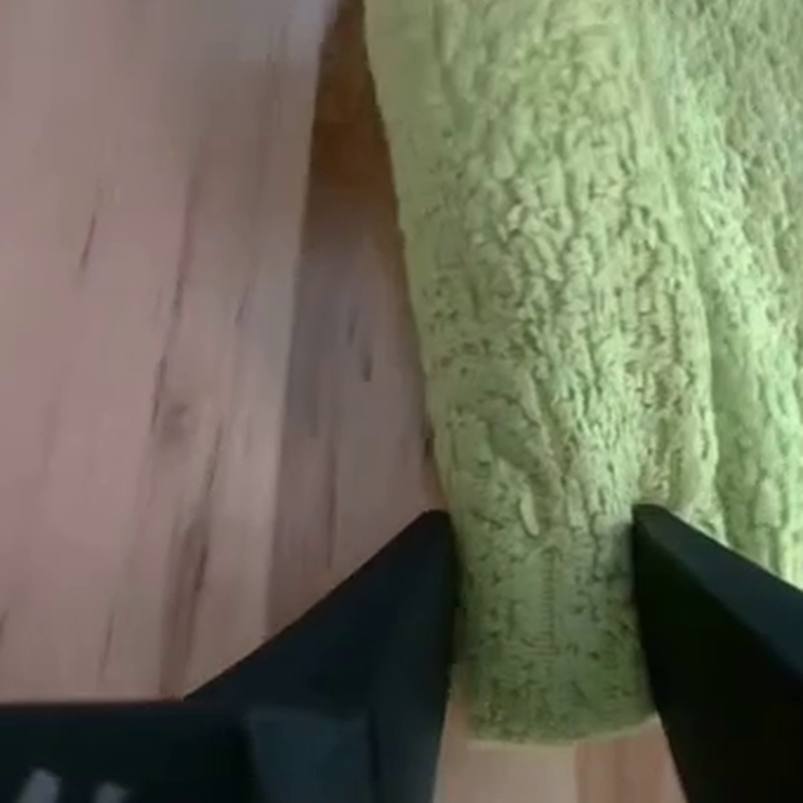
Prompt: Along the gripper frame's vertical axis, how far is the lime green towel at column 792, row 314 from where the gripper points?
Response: up 29 mm

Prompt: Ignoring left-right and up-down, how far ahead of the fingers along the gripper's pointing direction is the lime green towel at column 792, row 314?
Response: approximately 18 mm

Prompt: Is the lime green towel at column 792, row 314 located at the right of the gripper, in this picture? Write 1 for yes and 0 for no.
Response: 1

